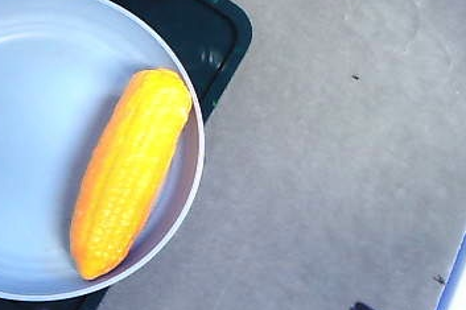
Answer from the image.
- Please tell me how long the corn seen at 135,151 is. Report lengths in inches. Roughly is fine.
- 6 in
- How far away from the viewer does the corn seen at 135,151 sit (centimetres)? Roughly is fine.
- 37 cm
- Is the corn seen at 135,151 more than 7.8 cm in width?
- no
